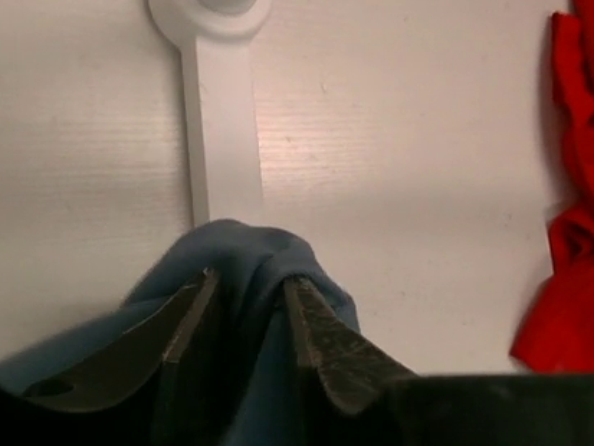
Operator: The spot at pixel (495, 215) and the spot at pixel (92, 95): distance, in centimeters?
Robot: ~24.4 centimeters
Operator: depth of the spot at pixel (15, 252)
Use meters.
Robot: ~0.239 meters
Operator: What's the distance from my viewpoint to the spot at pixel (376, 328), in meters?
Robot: ~0.308 meters
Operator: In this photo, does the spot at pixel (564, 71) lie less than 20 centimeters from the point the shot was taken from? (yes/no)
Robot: No
